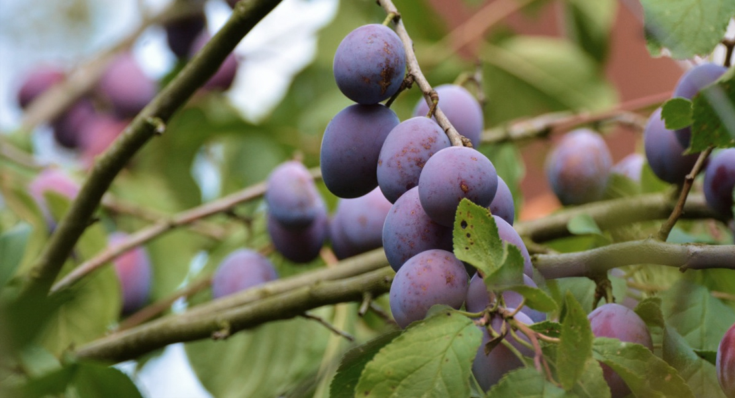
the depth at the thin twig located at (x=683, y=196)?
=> About 52.0 centimeters
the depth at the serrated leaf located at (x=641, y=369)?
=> About 46.7 centimeters
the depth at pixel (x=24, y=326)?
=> About 37.2 centimeters
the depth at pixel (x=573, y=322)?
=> About 43.5 centimeters
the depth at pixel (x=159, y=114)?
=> About 58.2 centimeters
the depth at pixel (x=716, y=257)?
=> About 48.3 centimeters
